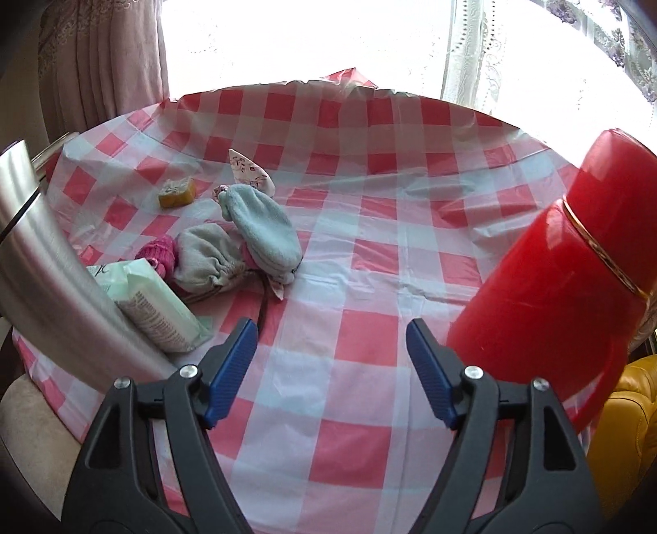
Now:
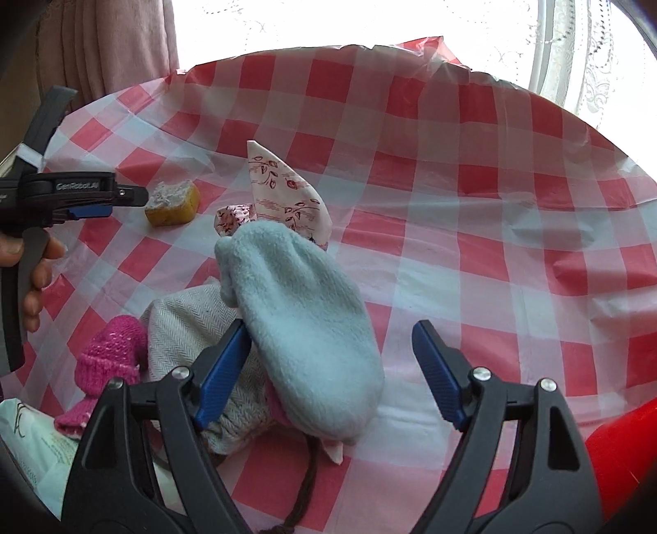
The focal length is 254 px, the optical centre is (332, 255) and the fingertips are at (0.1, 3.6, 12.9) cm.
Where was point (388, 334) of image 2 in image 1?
[309, 244]
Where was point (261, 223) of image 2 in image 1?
[239, 184]
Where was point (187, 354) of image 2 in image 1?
[204, 244]
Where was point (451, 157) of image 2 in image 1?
[362, 150]
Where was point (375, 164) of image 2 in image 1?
[311, 160]
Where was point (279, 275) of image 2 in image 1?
[249, 205]
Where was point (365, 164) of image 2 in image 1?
[304, 162]
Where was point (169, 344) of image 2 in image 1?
[193, 242]
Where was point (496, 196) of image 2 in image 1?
[395, 171]
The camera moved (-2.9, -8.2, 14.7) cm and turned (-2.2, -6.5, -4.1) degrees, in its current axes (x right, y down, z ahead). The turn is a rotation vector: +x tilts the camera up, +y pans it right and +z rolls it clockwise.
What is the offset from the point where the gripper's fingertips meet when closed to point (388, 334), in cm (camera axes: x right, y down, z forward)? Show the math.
Match in image 1: (309, 244)
Lens distortion: small
Without the rotation = (309, 244) rotated by (2.2, 6.5, 4.1) degrees = (339, 234)
Disparity in y = 234 - 334 = -100 px
Pixels from centre = 234 - 255 = -21 px
Depth = (focal length * move down - pixels from centre * move ahead) / disparity = (254 * (-8.2) - (-21) * 14.7) / (-100) = (-2082.8 - (-308.7)) / (-100) = -1774.1 / (-100) = 17.7 cm
Right of the camera ~ 4.1 cm
Down from the camera ~ 5.8 cm
Offset = (right, down, depth) - fingertips = (4.1, 5.8, 17.7) - (0.1, 3.6, 12.9) = (4.0, 2.2, 4.8) cm
Between the fingers? no
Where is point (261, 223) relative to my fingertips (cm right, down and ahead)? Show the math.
Match in image 1: (239, 184)
Lens distortion: too large to triangulate
Depth ~ 13.2 cm
Right of the camera = (x - centre x) * depth / focal length = (261 - 332) * 13.2 / 254 = -3.7 cm
Down from the camera = (y - centre y) * depth / focal length = (223 - 255) * 13.2 / 254 = -1.7 cm
Offset = (right, down, depth) - fingertips = (-3.7, -1.7, 13.2) - (0.1, 3.6, 12.9) = (-3.8, -5.3, 0.3) cm
Between the fingers? no
